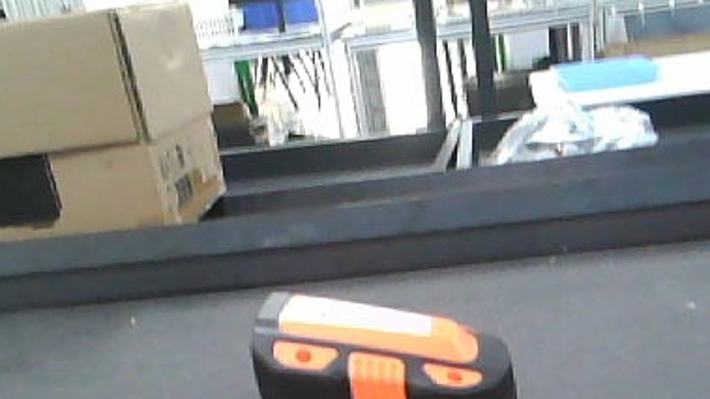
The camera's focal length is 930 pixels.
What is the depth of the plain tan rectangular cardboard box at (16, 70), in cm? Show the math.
Real span ≈ 13.3 cm
Edge pixels: (10, 22), (29, 154)
Apparent span = √((29 - 10)² + (154 - 22)²) = 133 px
Depth = focal length · real span / apparent span = 930 · 13.3 / 133 = 93.0 cm
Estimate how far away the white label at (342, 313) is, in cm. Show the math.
Real span ≈ 5.8 cm
Edge pixels: (284, 308), (432, 323)
Apparent span = √((432 - 284)² + (323 - 308)²) = 149 px
Depth = focal length · real span / apparent span = 930 · 5.8 / 149 = 36.2 cm
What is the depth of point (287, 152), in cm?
179.8
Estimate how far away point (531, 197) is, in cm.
95.2
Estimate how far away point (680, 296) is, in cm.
81.6
